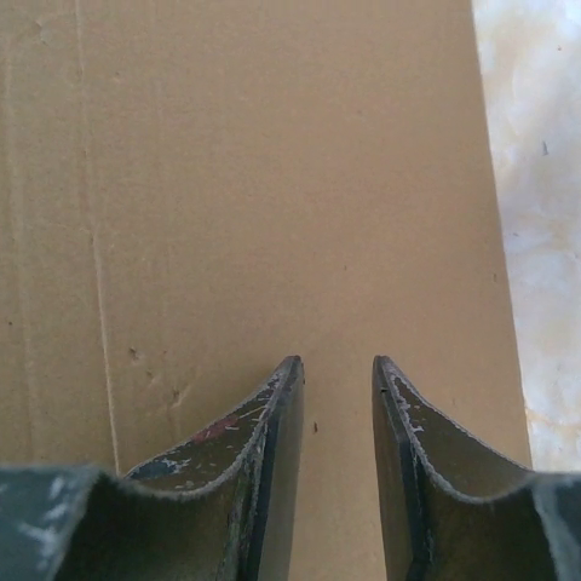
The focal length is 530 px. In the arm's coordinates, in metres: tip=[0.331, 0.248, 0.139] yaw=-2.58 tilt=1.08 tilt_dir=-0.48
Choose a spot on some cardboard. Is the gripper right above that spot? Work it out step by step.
Cardboard: pixel (167, 187)
Going straight down, the gripper lands at: (527, 339)
Gap right in the picture: about -0.017 m
Gap up in the picture: about 0.048 m
Picture right, in the arm's axes = (cos(yaw), sin(yaw)) = (cos(-2.58), sin(-2.58)) = (-0.846, -0.533)
Picture up, in the arm's axes = (-sin(yaw), cos(yaw)) = (0.533, -0.846)
Move = gap right * picture right + gap up * picture up = -0.017 * (-0.846, -0.533) + 0.048 * (0.533, -0.846) = (0.040, -0.032) m
New position = tip + move = (0.331, 0.248) + (0.040, -0.032) = (0.371, 0.216) m
Length of the move = sqrt(0.040^2 + (-0.032)^2) = 0.051 m
Lined up (within 0.02 m)? 0.051 >= 0.02, so no
